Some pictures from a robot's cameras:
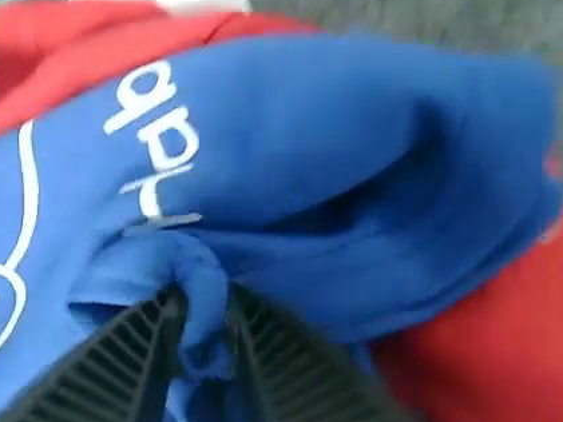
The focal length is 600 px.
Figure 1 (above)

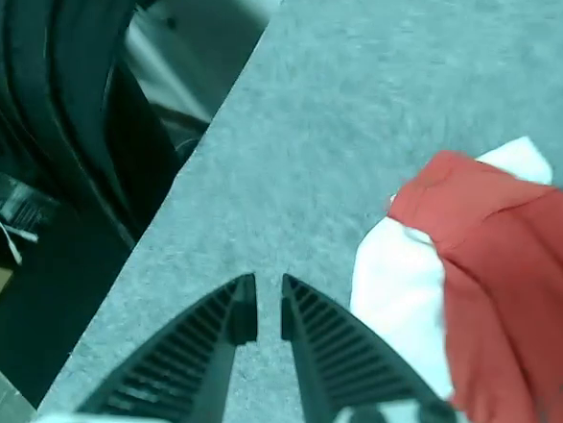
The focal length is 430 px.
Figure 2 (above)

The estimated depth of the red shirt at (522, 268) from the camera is 24.2 centimetres.
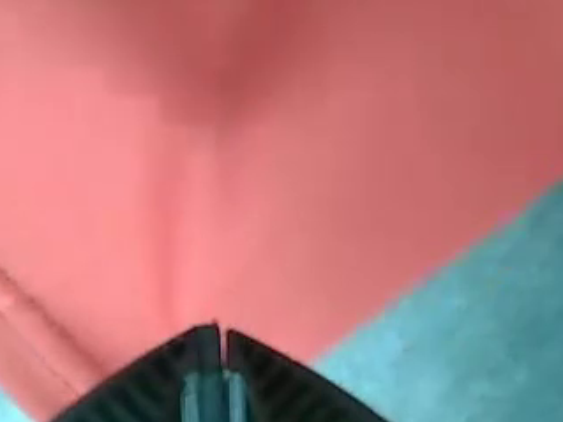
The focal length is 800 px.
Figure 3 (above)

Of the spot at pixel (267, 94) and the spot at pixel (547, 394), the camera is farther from the spot at pixel (547, 394).
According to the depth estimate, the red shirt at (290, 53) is 16.2 centimetres from the camera.
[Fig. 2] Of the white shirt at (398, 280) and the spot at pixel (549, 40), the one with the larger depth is the spot at pixel (549, 40).
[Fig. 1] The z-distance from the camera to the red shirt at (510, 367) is 12.6 centimetres.
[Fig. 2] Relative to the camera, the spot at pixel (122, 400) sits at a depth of 8.3 centimetres.
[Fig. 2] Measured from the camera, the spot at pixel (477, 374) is 21.9 centimetres away.
